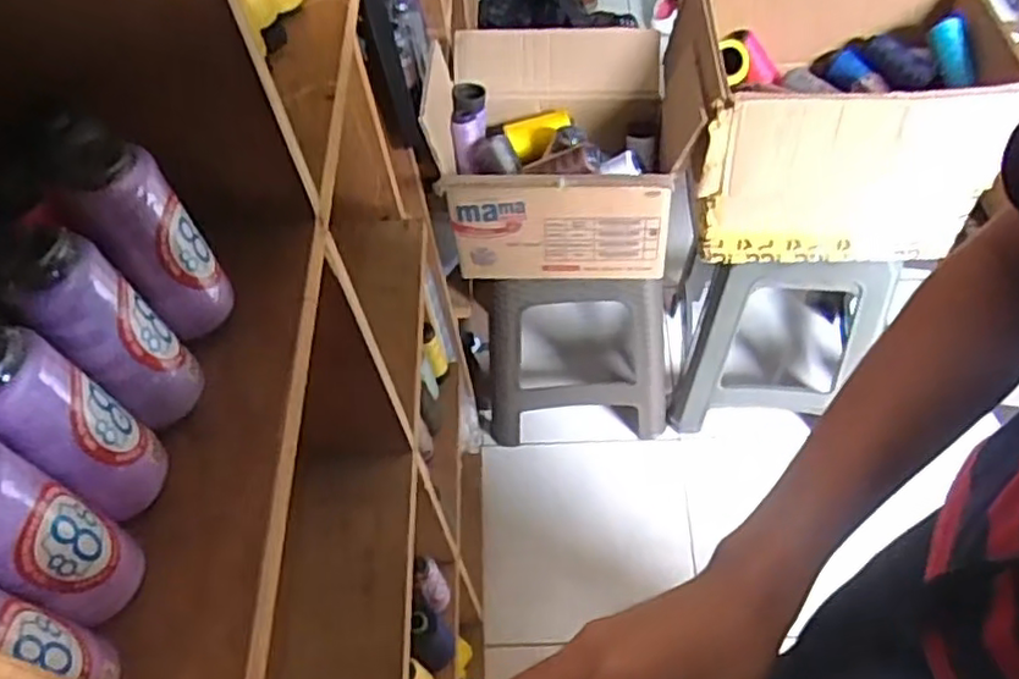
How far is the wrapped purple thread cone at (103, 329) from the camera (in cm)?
37.7
